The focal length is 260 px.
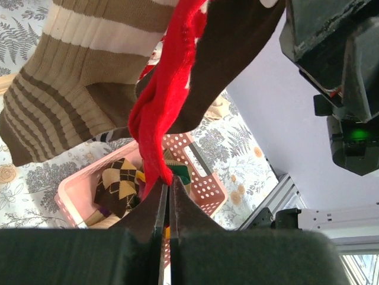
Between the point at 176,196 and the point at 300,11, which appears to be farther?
the point at 300,11

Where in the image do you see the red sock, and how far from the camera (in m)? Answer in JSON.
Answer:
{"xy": [164, 101], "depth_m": 0.115}

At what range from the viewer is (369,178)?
2.551 ft

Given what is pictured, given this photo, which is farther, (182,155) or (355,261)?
(355,261)

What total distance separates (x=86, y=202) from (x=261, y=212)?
50.1cm

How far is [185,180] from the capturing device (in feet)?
1.71

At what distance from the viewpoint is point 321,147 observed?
0.83 metres

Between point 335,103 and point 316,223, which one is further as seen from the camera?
point 316,223

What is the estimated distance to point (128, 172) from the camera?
47.3cm

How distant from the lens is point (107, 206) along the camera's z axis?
1.412 ft

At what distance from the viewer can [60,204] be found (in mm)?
400

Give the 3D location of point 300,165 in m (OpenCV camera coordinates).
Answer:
(0.377, 0.078, 0.891)

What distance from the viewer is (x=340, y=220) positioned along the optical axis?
1.700ft

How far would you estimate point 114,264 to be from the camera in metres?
0.03

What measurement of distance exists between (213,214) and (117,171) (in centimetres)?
21.5

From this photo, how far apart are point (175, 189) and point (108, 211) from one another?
0.37m

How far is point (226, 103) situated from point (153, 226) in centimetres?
78.5

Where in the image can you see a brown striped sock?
[69, 83]

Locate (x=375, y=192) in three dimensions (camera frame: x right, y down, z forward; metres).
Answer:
(0.549, 0.149, 0.783)
